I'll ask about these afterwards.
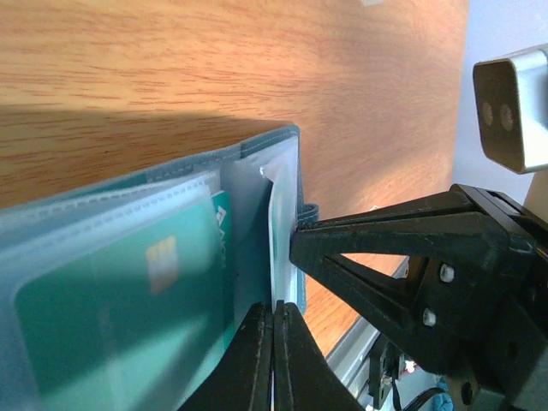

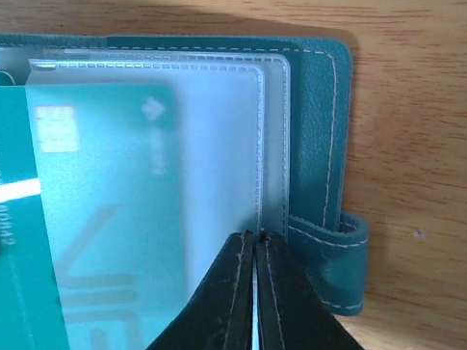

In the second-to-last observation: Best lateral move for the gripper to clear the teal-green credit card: right.
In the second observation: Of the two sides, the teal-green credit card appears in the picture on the left.
